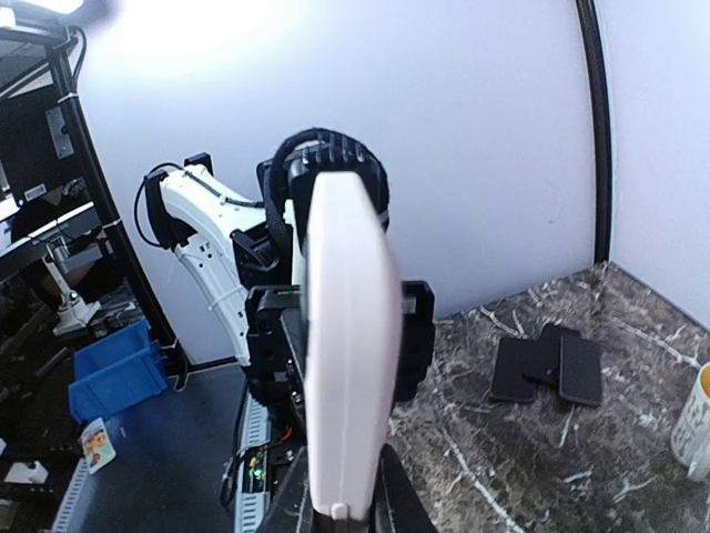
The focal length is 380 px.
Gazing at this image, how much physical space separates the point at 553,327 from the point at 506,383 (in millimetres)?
159

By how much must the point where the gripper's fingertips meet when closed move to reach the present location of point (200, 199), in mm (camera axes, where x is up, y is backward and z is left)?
(126, -296, 157)

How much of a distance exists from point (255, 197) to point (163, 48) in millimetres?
315

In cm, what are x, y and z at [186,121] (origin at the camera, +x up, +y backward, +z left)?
(24.8, -57.9, 26.9)

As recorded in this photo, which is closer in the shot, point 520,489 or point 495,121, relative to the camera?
point 520,489

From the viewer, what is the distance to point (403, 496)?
0.220 feet

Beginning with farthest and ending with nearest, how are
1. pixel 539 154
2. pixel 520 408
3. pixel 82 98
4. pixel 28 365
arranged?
pixel 28 365 > pixel 539 154 > pixel 82 98 > pixel 520 408

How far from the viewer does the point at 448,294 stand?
0.780m

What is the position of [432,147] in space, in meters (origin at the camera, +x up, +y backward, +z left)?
(0.218, -0.657, -0.159)

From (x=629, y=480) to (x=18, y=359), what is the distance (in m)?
4.289

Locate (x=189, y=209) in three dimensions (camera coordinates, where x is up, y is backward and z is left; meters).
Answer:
(0.066, -0.405, 0.177)

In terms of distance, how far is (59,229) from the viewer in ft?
2.225

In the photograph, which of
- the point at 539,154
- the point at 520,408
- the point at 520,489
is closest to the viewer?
the point at 520,489

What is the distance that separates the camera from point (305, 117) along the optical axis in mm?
607

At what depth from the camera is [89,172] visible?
56.8cm

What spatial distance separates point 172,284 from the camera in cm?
70.7

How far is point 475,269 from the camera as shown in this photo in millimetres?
766

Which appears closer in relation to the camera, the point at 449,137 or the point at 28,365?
the point at 449,137

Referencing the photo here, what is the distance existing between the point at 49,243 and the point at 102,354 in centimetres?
28.2

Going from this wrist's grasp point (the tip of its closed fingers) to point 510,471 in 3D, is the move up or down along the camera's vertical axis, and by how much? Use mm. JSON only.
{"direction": "down", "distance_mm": 209}

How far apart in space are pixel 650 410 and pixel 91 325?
1.438 metres

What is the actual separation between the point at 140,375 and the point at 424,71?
2.614ft

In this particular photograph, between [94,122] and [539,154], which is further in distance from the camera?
[539,154]

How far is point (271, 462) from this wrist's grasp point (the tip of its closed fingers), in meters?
0.491

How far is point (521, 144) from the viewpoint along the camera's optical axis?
0.676 meters

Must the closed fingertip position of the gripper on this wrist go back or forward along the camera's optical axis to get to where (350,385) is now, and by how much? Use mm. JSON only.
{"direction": "back", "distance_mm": 39}

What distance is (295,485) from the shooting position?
0.072m
